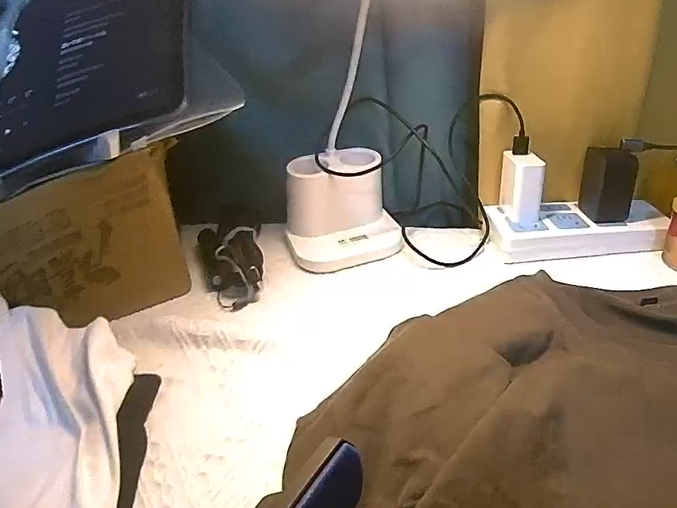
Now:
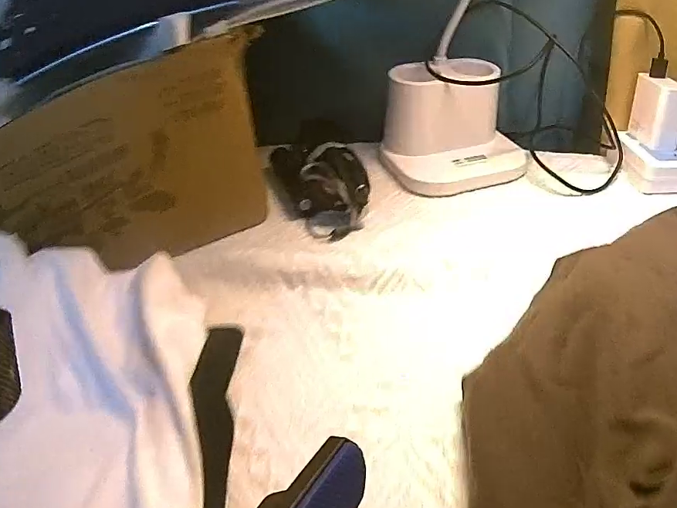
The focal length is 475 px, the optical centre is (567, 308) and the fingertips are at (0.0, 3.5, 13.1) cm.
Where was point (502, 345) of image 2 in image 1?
[330, 396]
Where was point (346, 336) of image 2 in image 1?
[229, 387]
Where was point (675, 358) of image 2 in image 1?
[453, 412]
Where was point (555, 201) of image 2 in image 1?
[420, 273]
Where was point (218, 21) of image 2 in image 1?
[141, 136]
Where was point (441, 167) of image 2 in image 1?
[328, 247]
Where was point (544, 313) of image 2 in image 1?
[359, 372]
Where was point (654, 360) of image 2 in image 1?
[431, 413]
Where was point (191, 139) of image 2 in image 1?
[128, 228]
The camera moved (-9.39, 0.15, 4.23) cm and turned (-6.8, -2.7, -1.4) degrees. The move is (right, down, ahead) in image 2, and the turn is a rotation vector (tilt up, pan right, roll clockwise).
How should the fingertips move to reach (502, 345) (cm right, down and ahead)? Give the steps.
In image 1: (330, 396)
Lens distortion: too large to triangulate
Estimated depth ≈ 20.7 cm
Right of the camera = (x − centre x) × depth ÷ focal length = (502 − 567) × 20.7 ÷ 475 = -2.8 cm
Down from the camera = (y − centre y) × depth ÷ focal length = (345 − 308) × 20.7 ÷ 475 = 1.6 cm
Offset = (right, down, depth) − fingertips = (-2.8, 1.6, 20.7) − (0.0, 3.5, 13.1) = (-2.8, -1.9, 7.6) cm
Between the fingers? no
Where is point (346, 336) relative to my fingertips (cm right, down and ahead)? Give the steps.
In image 1: (229, 387)
Lens distortion: too large to triangulate
Estimated depth ≈ 21.1 cm
Right of the camera ≈ -10.6 cm
Down from the camera ≈ 1.3 cm
Offset = (right, down, depth) − fingertips = (-10.6, 1.3, 21.1) − (0.0, 3.5, 13.1) = (-10.6, -2.2, 8.0) cm
Between the fingers? no
